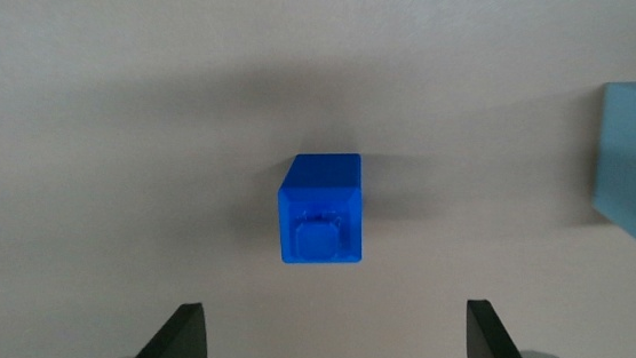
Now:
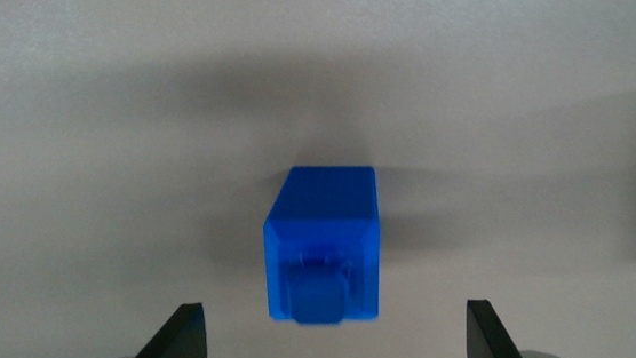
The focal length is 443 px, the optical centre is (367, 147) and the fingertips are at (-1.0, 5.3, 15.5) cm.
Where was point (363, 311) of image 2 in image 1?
[350, 255]
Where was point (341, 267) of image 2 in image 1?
[334, 220]
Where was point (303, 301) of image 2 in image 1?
[307, 242]
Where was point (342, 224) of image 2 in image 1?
[334, 190]
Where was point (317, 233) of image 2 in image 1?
[316, 196]
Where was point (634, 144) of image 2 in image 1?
[561, 135]
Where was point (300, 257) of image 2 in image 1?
[304, 215]
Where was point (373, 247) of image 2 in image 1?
[357, 209]
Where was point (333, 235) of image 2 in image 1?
[328, 199]
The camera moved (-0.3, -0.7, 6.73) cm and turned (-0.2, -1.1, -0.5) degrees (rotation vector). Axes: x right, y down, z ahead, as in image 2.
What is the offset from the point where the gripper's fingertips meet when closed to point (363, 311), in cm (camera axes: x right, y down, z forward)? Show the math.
Match in image 1: (350, 255)
Lens distortion: small
With the camera's turn undone = (350, 255) rotated by (0.2, 1.1, 0.5) degrees = (358, 253)
Disparity in y = 253 − 311 = -58 px
Pixels from centre = 253 − 147 = 106 px
Depth = (focal length × move down − pixels from centre × move ahead) ÷ disparity = (443 × (-0.7) − 106 × 6.73) ÷ (-58) = (-310.1 − 713.38) ÷ (-58) = -1023.48 ÷ (-58) = 17.6 cm
Right of the camera = (x − centre x) × depth ÷ focal length = (363 − 367) × 17.6 ÷ 443 = -0.2 cm
Down from the camera = (y − centre y) × depth ÷ focal length = (311 − 147) × 17.6 ÷ 443 = 6.5 cm
Offset = (right, down, depth) − fingertips = (-0.2, 6.5, 17.6) − (-1.0, 5.3, 15.5) = (0.8, 1.2, 2.1) cm
Between the fingers? no
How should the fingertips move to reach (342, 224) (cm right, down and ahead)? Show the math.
Match in image 1: (334, 190)
Lens distortion: small
With the camera's turn undone = (334, 190) rotated by (0.2, 1.1, 0.5) degrees = (342, 188)
Disparity in y = 188 − 224 = -36 px
Pixels from centre = 188 − 147 = 41 px
Depth = (focal length × move down − pixels from centre × move ahead) ÷ disparity = (443 × (-0.7) − 41 × 6.73) ÷ (-36) = (-310.1 − 275.93) ÷ (-36) = -586.03 ÷ (-36) = 16.3 cm
Right of the camera = (x − centre x) × depth ÷ focal length = (342 − 367) × 16.3 ÷ 443 = -0.9 cm
Down from the camera = (y − centre y) × depth ÷ focal length = (224 − 147) × 16.3 ÷ 443 = 2.8 cm
Offset = (right, down, depth) − fingertips = (-0.9, 2.8, 16.3) − (-1.0, 5.3, 15.5) = (0.1, -2.5, 0.8) cm
Between the fingers? no
